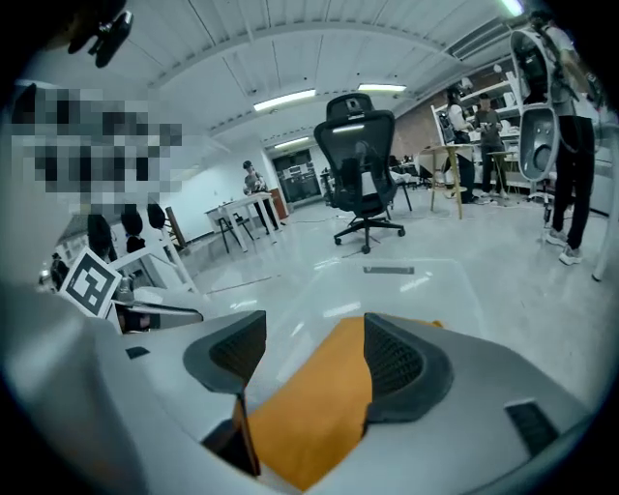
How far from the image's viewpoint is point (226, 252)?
97.92 inches

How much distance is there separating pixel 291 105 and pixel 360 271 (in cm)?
398.2

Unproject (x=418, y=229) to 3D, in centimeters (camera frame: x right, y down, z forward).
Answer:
(100.3, -11.6, 119.9)

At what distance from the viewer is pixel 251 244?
256.4 centimetres

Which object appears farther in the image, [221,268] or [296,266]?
[221,268]

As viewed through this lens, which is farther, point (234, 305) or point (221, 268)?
point (221, 268)

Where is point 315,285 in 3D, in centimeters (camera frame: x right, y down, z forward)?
(1.4, 14.8, 48.3)

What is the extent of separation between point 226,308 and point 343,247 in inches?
42.62

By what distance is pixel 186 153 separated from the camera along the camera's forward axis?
3038 millimetres

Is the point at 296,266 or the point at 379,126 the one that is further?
the point at 296,266

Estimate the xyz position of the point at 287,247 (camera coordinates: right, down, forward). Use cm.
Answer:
(-29.7, 6.4, 181.5)

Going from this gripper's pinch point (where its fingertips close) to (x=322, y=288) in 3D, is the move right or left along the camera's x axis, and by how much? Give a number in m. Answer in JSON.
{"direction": "right", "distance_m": 0.047}

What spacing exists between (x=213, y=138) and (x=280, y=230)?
2.998 metres

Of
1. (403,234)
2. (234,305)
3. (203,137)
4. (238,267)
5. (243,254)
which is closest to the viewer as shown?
(234,305)

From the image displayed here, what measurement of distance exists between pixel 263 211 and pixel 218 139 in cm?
310.3

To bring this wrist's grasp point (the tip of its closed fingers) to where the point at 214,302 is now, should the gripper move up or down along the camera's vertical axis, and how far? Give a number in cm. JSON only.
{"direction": "down", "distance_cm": 44.4}

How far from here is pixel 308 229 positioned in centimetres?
233.7

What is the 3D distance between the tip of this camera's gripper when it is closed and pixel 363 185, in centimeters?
101.7

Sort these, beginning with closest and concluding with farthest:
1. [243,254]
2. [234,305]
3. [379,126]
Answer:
[379,126] < [234,305] < [243,254]

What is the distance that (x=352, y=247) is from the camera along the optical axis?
1.285 m

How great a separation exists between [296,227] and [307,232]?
61.7cm

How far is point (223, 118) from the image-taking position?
2.482 meters

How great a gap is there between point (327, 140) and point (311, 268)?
914 millimetres

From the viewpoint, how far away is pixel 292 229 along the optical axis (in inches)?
107.00

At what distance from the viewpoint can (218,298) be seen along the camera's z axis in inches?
42.31

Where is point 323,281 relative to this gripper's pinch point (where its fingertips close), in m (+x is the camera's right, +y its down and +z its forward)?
(0.050, 0.089, 0.403)

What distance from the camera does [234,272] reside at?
1.526 metres
